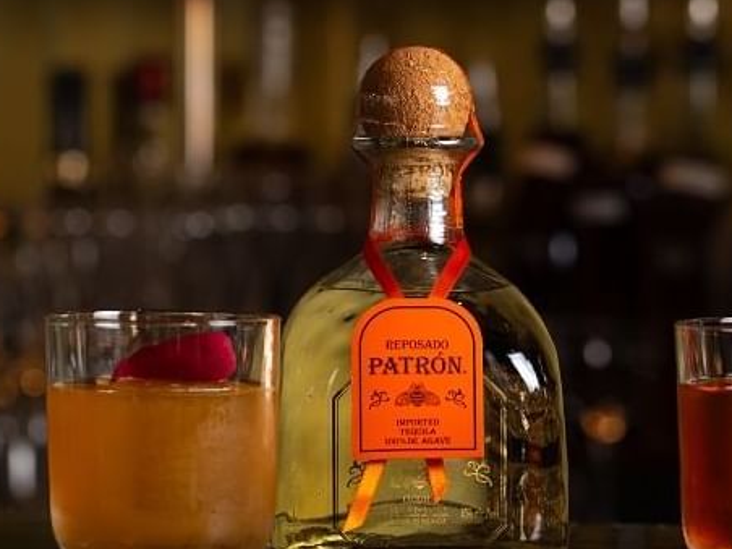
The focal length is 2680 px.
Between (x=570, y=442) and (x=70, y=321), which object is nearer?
(x=70, y=321)

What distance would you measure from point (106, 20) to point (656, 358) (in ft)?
2.25

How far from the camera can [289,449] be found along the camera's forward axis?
3.31 feet

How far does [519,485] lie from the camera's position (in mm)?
1011

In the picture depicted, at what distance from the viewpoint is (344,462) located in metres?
1.00

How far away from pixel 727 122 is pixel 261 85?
475mm

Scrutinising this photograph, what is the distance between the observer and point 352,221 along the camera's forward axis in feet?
8.54

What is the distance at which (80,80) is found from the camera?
102 inches

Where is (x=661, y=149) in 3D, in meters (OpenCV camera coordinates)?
(0.30, -0.13, 2.71)

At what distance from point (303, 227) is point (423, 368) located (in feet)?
5.32

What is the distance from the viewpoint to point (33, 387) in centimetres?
252

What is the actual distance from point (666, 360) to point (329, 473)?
1.57m

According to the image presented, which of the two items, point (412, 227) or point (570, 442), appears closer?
point (412, 227)

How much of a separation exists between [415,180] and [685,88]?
171 cm

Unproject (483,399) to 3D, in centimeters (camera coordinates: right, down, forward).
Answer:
(4, 5, 100)

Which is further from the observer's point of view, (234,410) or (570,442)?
(570,442)

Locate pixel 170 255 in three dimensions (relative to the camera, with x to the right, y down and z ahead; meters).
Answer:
(-0.19, -0.02, 2.58)

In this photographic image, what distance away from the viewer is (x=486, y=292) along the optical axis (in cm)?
101

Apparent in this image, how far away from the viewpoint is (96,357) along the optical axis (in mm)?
963

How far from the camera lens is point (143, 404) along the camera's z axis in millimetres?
949

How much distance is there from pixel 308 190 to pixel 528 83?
0.95 feet
